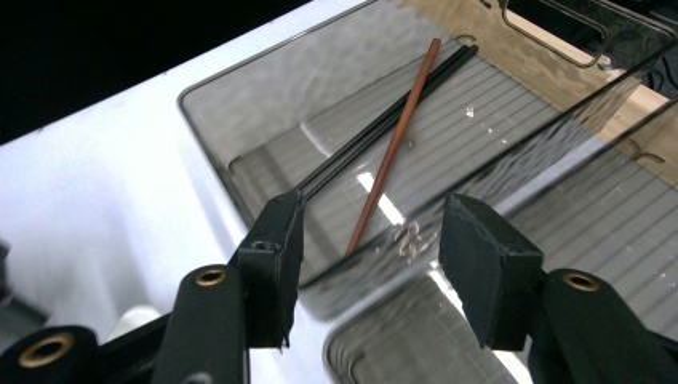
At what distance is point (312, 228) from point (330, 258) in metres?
0.026

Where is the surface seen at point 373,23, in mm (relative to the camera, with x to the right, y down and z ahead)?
(27, -132, 269)

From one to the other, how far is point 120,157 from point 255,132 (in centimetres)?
13.0

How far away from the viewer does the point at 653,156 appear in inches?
9.21

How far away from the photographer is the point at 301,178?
0.269m

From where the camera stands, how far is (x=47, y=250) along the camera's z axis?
10.38 inches

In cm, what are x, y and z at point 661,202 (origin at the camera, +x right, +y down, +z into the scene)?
(20.9, 0.6, 22.3)

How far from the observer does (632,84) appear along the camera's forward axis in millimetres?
205

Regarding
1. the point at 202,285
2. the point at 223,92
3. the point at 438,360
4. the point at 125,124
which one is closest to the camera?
the point at 202,285

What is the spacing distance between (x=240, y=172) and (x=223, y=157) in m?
0.018

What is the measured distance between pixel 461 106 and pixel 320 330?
0.205m

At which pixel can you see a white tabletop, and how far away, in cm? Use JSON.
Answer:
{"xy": [95, 192], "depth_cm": 28.8}

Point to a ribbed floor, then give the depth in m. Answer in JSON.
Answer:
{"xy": [240, 172], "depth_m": 0.280}

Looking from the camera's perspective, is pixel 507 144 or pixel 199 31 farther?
pixel 199 31

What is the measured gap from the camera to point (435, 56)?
0.312 meters

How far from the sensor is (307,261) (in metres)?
0.233

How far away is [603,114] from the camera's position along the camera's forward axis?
22.1cm

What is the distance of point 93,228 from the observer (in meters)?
0.269

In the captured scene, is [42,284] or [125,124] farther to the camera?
[125,124]
